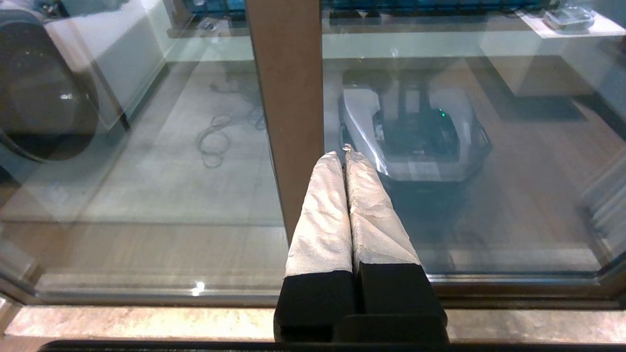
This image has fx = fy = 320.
- Would you say pixel (260, 22) is behind pixel (53, 286), depth-wise, from the camera's view? Write 1 for yes and 0 for no.
= 0
- Estimate the distance that separates pixel (580, 316) and pixel (561, 317). (Unit: centimeters) Round it. Just the number.
= 4
- Estimate the distance between the camera and pixel (59, 301). (Unit: centimeters) Round it. Just the number.
= 69
- Estimate the distance between the camera and pixel (561, 317). (Unit: centimeters) Round it. Just the number.
= 63
- How far does pixel (580, 316) lie from the point of view of this shot? (Unit: centimeters) Round it. Just the number.
= 63
- From where this photo was taken, how far away is pixel (603, 322)? (Unit: centimeters) Round it. Just the number.
= 62
